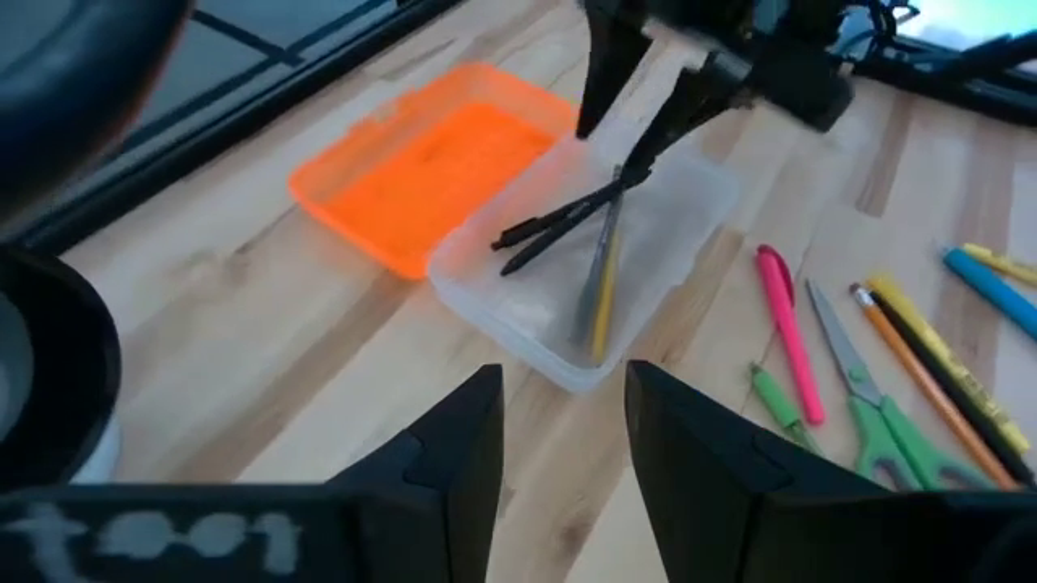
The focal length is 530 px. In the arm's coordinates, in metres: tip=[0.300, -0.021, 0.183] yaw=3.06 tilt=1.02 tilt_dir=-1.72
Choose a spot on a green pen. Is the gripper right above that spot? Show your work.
Green pen: pixel (783, 410)
Going straight down, the gripper lands at: (506, 574)
Offset right in the image ≈ 0.162 m
Offset up in the image ≈ 0.085 m
Image right, in the arm's axes = (cos(yaw), sin(yaw)) = (cos(3.06), sin(3.06)) = (-0.997, 0.082)
Image up, in the arm's axes = (-sin(yaw), cos(yaw)) = (-0.082, -0.997)
Move = offset right × image right + offset up × image up = 0.162 × (-0.997, 0.082) + 0.085 × (-0.082, -0.997) = (-0.168, -0.071) m
Goal = tip + move = (0.300, -0.021) + (-0.168, -0.071) = (0.132, -0.092) m
Distance to move = √((-0.168)² + (-0.071)²) = 0.182 m
Lined up (within 0.02 m)? 0.182 ≥ 0.02, so no
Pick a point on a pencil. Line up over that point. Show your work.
Pencil: pixel (956, 421)
Going straight down, the gripper lands at: (506, 574)
Offset right in the image ≈ 0.270 m
Offset up in the image ≈ 0.081 m
Image right, in the arm's axes = (cos(yaw), sin(yaw)) = (cos(3.06), sin(3.06)) = (-0.997, 0.082)
Image up, in the arm's axes = (-sin(yaw), cos(yaw)) = (-0.082, -0.997)
Move = offset right × image right + offset up × image up = 0.270 × (-0.997, 0.082) + 0.081 × (-0.082, -0.997) = (-0.276, -0.059) m
Goal = tip + move = (0.300, -0.021) + (-0.276, -0.059) = (0.024, -0.080) m
Distance to move = √((-0.276)² + (-0.059)²) = 0.282 m
Lined up before moving (within 0.02 m)? 0.282 ≥ 0.02, so no
